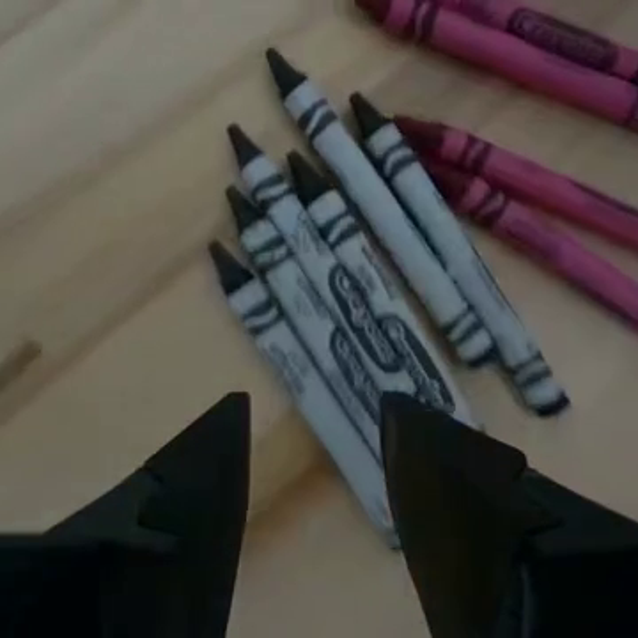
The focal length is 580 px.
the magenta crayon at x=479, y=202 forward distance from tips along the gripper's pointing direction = 4.9 cm
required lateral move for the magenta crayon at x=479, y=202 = right
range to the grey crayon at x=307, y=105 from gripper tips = 7.8 cm
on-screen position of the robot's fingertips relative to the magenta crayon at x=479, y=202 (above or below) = below
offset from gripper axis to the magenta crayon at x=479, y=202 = right: 4.1 cm, then up: 3.5 cm
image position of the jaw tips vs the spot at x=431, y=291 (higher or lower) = lower
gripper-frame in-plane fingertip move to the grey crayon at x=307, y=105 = left: 0.2 cm, then up: 5.8 cm
